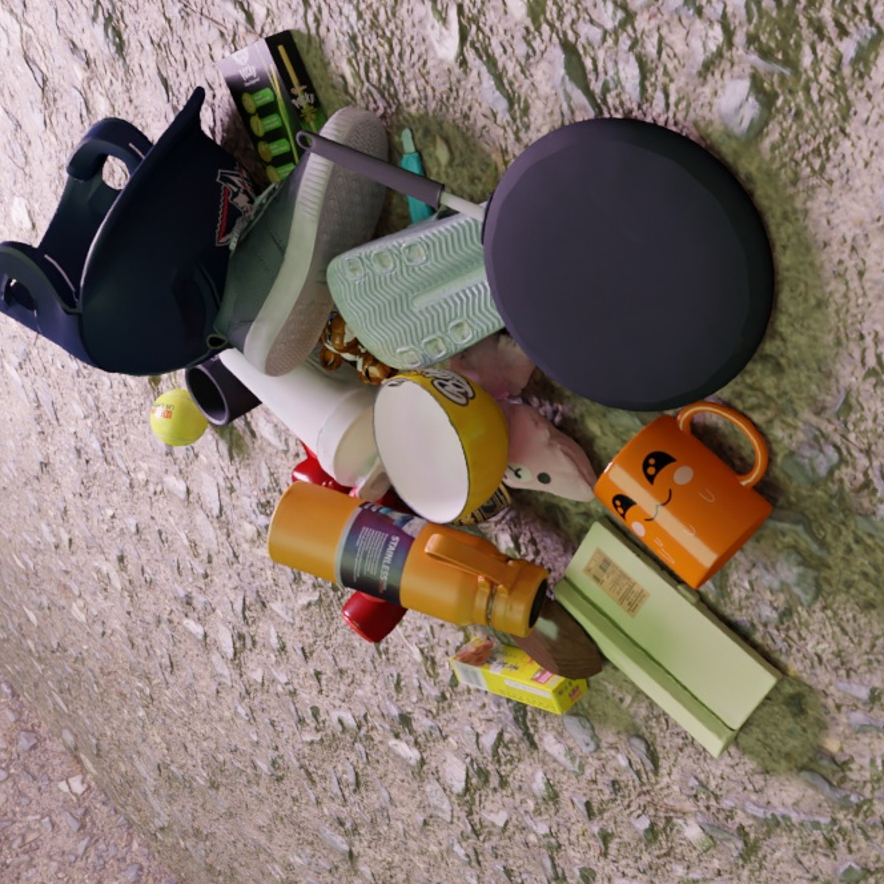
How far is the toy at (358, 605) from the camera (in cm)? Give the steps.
Opposite edges: (305, 445), (378, 643)
True size across the view ~ 20.5 cm
Size in the image = sqrt((378 - 305)**2 + (643 - 445)**2) = 211 px
Focal length ~ 1220 px
Distance from the camera = focal length * true size / size in the image = 1220 * 20.5 / 211 = 118.5 cm
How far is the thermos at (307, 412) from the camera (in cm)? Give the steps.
Opposite edges: (229, 349), (375, 500)
True size across the view ~ 19.3 cm
Size in the image = sqrt((375 - 229)**2 + (500 - 349)**2) = 210 px
Distance from the camera = focal length * true size / size in the image = 1220 * 19.3 / 210 = 112.1 cm
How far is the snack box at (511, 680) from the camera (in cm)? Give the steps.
Opposite edges: (455, 654), (583, 696)
True size across the view ~ 12.7 cm
Size in the image = sqrt((583 - 455)**2 + (696 - 654)**2) = 135 px
Distance from the camera = focal length * true size / size in the image = 1220 * 12.7 / 135 = 114.8 cm
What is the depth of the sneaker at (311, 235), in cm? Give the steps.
Opposite edges: (374, 114), (246, 359)
True size across the view ~ 21.8 cm
Size in the image = sqrt((374 - 246)**2 + (359 - 114)**2) = 276 px
Distance from the camera = focal length * true size / size in the image = 1220 * 21.8 / 276 = 96.4 cm
